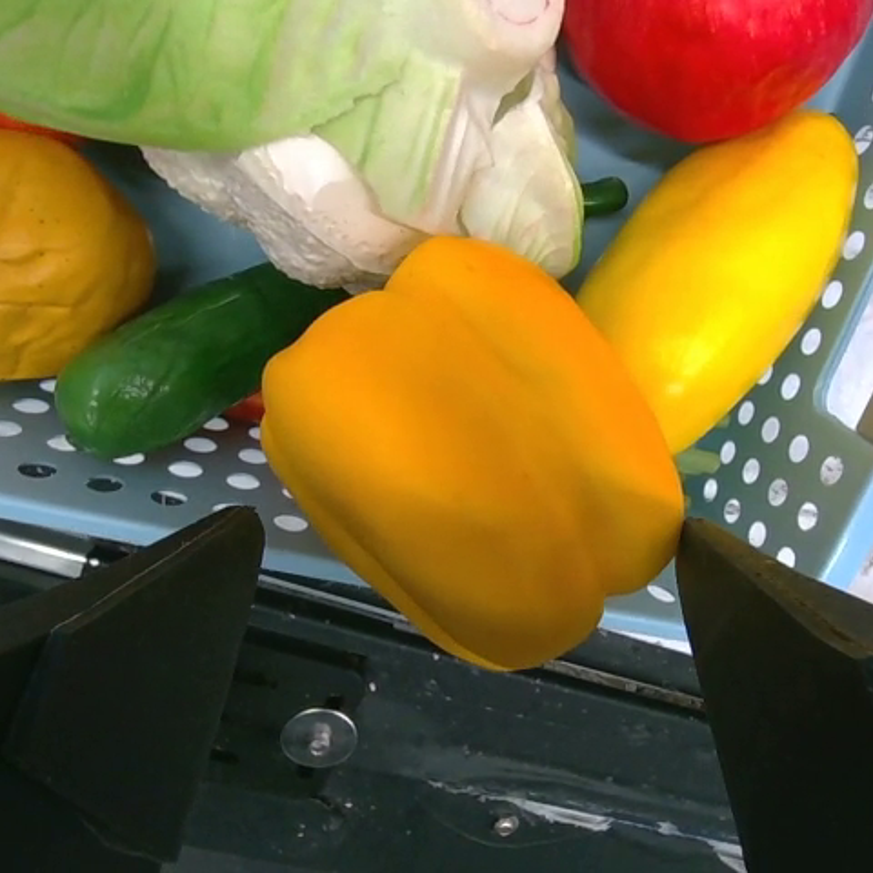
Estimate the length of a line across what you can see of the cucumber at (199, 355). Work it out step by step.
Actual span ≈ 2.9 cm
Edges: (167, 301), (231, 407)
Span in pixels = √((231 - 167)² + (407 - 301)²) = 124 px
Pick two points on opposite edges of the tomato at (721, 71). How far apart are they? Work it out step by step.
Actual span ≈ 6.0 cm
Edges: (579, 71), (835, 71)
Span in pixels = 835 - 579 = 256 px
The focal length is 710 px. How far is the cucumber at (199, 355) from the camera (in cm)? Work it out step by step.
Depth = focal length × actual span / span in pixels = 710 × 2.9 / 124 = 16.6 cm
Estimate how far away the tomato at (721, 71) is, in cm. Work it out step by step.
Depth = focal length × actual span / span in pixels = 710 × 6.0 / 256 = 16.6 cm
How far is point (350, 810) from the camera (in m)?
0.30
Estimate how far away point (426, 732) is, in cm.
29.5
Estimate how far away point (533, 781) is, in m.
0.31
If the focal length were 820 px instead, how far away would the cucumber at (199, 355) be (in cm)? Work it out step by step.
Depth = focal length × actual span / span in pixels = 820 × 2.9 / 124 = 19.2 cm
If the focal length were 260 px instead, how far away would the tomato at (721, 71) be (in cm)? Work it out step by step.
Depth = focal length × actual span / span in pixels = 260 × 6.0 / 256 = 6.1 cm
